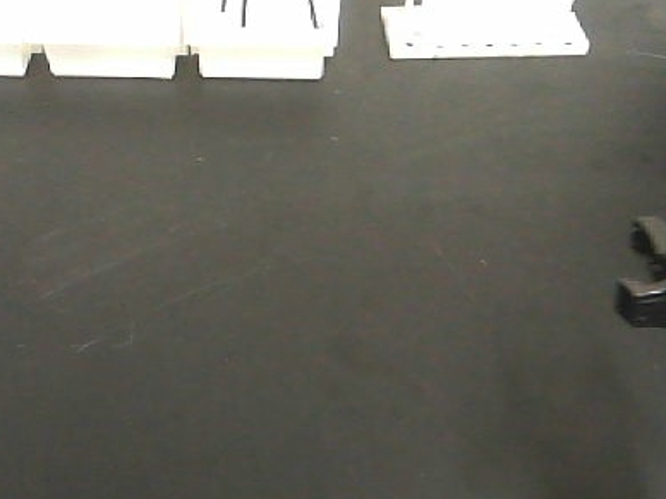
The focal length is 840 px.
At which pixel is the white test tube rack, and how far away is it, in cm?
(452, 19), 93.8 cm
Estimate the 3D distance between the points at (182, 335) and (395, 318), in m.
0.173
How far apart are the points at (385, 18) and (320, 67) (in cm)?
13.2
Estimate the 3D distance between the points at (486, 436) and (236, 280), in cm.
24.6
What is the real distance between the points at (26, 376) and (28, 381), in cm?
0.6
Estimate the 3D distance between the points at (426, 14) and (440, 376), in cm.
47.4
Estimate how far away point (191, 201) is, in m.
0.781
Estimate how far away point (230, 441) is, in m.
0.615
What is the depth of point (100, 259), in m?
0.728
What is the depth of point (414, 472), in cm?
59.3
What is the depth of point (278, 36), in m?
0.855
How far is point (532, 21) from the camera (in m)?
0.946
